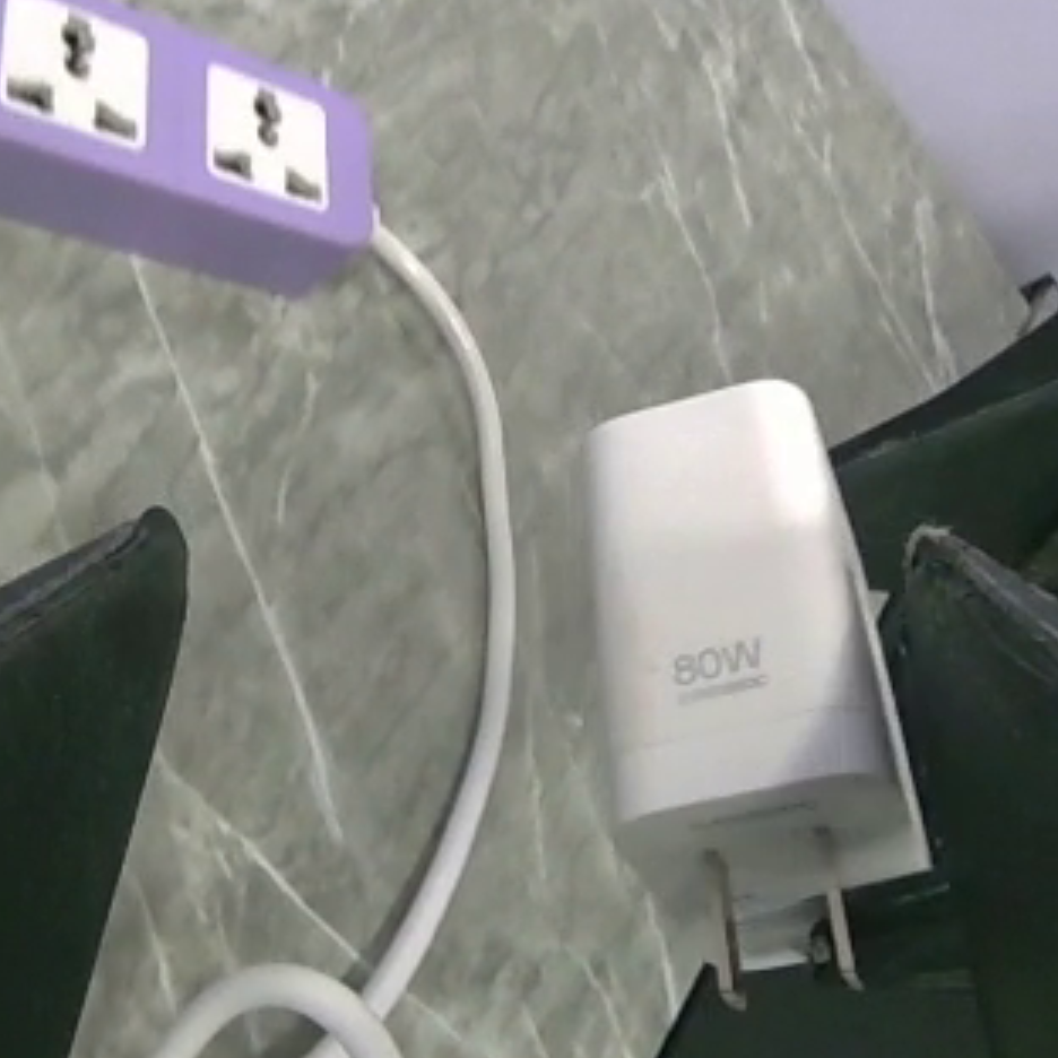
Which lateral direction should the plug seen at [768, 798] be displaced in so that it is horizontally centred in the frame, the camera remaining stationary?
Answer:
left
With the gripper fingers opening to 1 cm, is the plug too wide to fit between them? Answer yes or no.
Answer:
yes
